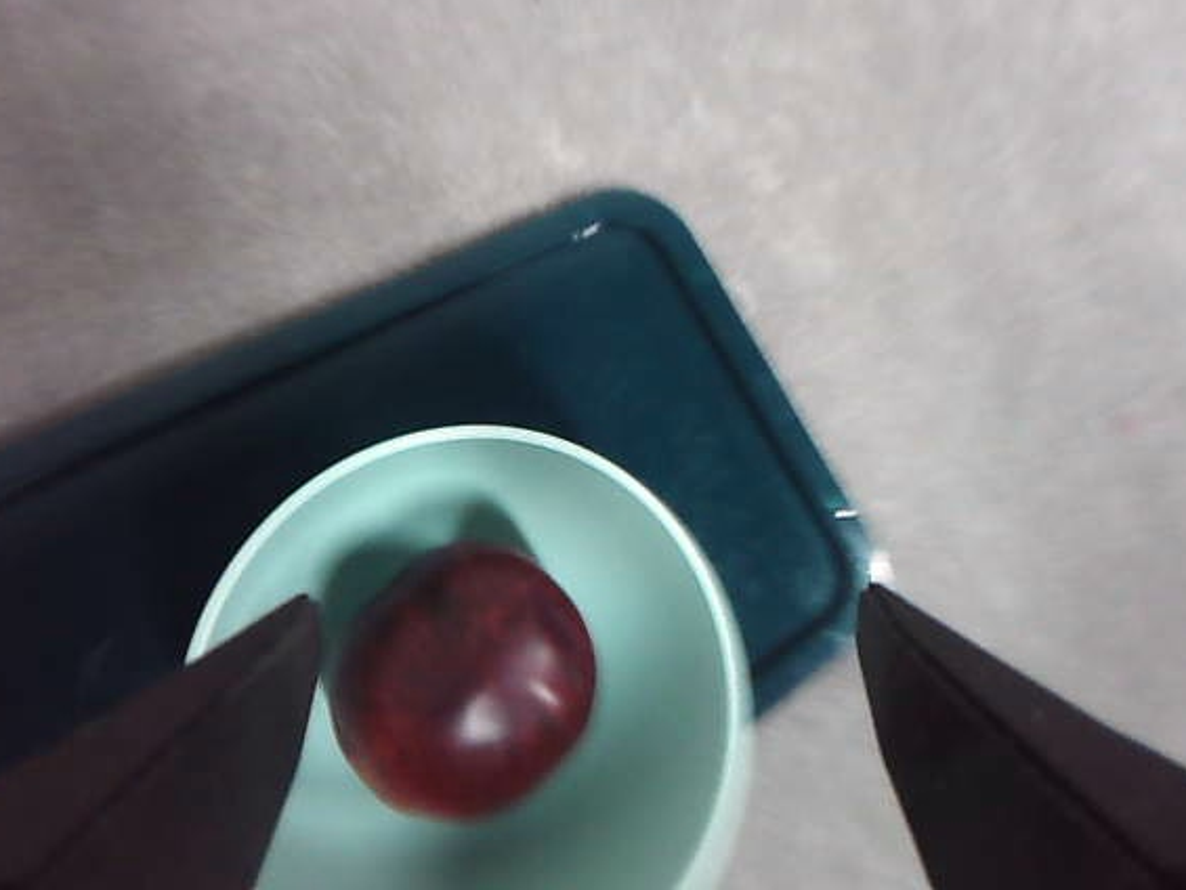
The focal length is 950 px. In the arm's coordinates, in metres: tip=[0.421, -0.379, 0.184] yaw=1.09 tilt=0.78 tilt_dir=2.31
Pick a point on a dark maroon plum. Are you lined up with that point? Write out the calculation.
Dark maroon plum: pixel (464, 679)
Where the gripper would land if lowered straight down: (457, 673)
Error right in the picture ≈ 0.002 m
Error up in the picture ≈ -0.001 m
Picture right, in the arm's axes = (cos(yaw), sin(yaw)) = (cos(1.09), sin(1.09)) = (0.462, 0.887)
Picture up, in the arm's axes = (-sin(yaw), cos(yaw)) = (-0.887, 0.462)
Move = error right × picture right + error up × picture up = 0.002 × (0.462, 0.887) + (-0.001) × (-0.887, 0.462) = (0.002, 0.001) m
Target = tip + move = (0.421, -0.379) + (0.002, 0.001) = (0.423, -0.378) m
Distance to move = √(0.002² + 0.001²) = 0.002 m
Lined up (within 0.02 m)? 0.002 < 0.02, so yes
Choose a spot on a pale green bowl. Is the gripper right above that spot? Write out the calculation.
Pale green bowl: pixel (685, 576)
Where the gripper would land if lowered straight down: (457, 673)
Error right in the picture ≈ 0.053 m
Error up in the picture ≈ 0.022 m
Picture right, in the arm's axes = (cos(yaw), sin(yaw)) = (cos(1.09), sin(1.09)) = (0.462, 0.887)
Picture up, in the arm's axes = (-sin(yaw), cos(yaw)) = (-0.887, 0.462)
Move = error right × picture right + error up × picture up = 0.053 × (0.462, 0.887) + 0.022 × (-0.887, 0.462) = (0.005, 0.057) m
Target = tip + move = (0.421, -0.379) + (0.005, 0.057) = (0.426, -0.322) m
Distance to move = √(0.005² + 0.057²) = 0.057 m
Lined up (within 0.02 m)? 0.057 ≥ 0.02, so no
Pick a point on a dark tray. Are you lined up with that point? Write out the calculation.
Dark tray: pixel (639, 343)
Where the gripper would land if lowered straight down: (457, 673)
Error right in the picture ≈ 0.062 m
Error up in the picture ≈ 0.104 m
Picture right, in the arm's axes = (cos(yaw), sin(yaw)) = (cos(1.09), sin(1.09)) = (0.462, 0.887)
Picture up, in the arm's axes = (-sin(yaw), cos(yaw)) = (-0.887, 0.462)
Move = error right × picture right + error up × picture up = 0.062 × (0.462, 0.887) + 0.104 × (-0.887, 0.462) = (-0.064, 0.103) m
Target = tip + move = (0.421, -0.379) + (-0.064, 0.103) = (0.357, -0.276) m
Distance to move = √((-0.064)² + 0.103²) = 0.121 m
Lined up (within 0.02 m)? 0.121 ≥ 0.02, so no
